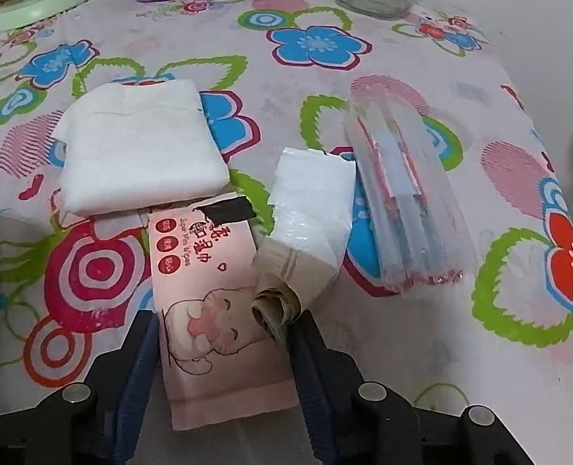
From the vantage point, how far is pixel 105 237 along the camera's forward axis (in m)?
0.148

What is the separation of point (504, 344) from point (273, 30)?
281 mm

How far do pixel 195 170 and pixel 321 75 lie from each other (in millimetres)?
134

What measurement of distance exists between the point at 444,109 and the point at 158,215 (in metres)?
0.193

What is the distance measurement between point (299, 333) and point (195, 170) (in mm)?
84

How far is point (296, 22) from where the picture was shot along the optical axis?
299mm

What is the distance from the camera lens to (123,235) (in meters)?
0.149

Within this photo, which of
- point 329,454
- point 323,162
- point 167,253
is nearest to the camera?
point 329,454

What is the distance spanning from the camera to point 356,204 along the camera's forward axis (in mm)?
168

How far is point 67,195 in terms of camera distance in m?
0.135

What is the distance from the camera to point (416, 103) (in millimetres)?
227

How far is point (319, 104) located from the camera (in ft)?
0.708

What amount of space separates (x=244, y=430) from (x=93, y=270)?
3.43 inches

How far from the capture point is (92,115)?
164mm

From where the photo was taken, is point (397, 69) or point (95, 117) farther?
point (397, 69)

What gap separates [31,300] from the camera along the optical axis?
0.126 m

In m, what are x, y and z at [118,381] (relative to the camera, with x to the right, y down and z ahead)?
(-0.039, 0.036, 0.078)

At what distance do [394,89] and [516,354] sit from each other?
0.595 feet

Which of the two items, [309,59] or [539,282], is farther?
[309,59]

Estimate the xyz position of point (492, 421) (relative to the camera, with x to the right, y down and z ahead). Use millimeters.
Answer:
(49, 43, 69)

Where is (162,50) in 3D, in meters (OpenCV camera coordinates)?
(-0.093, -0.144, 0.258)

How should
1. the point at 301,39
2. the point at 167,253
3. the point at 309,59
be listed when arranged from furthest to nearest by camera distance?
1. the point at 301,39
2. the point at 309,59
3. the point at 167,253

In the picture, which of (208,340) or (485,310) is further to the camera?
(485,310)
